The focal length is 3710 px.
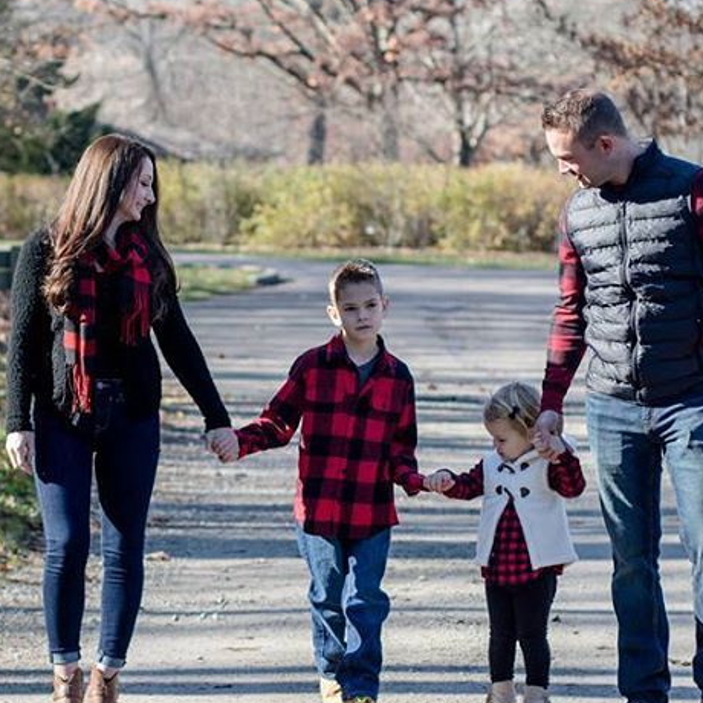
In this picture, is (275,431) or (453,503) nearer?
(275,431)

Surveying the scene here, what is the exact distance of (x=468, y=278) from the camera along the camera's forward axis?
6322 centimetres

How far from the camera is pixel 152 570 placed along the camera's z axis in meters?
17.3

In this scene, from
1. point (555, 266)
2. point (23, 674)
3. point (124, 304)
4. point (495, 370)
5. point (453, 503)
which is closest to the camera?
point (124, 304)

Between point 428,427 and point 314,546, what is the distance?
1518 cm

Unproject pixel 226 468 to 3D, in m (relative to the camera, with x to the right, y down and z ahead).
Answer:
(-0.81, 0.76, 24.14)

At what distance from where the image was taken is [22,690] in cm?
1287

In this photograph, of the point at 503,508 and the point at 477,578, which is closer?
the point at 503,508

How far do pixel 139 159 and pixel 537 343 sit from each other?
95.9 ft

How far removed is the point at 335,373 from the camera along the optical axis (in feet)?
39.0

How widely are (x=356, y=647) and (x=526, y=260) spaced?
2563 inches

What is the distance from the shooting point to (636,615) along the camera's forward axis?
1151 cm

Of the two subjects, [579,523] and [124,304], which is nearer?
[124,304]

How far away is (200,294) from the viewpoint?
53871mm

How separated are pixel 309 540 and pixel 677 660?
2288 millimetres

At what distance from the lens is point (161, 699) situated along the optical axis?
1260cm

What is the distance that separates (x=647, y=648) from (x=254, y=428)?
4.87 feet

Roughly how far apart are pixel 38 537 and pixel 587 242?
8.41 m

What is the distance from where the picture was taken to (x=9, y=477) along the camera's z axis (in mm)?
22081

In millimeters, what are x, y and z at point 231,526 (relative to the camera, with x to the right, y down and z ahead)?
(-641, 935, 19785)

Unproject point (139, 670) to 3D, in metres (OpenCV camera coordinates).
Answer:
(-0.77, 1.16, 13.47)

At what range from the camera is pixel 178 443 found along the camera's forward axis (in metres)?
26.2

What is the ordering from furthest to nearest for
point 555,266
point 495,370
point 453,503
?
point 555,266 > point 495,370 > point 453,503
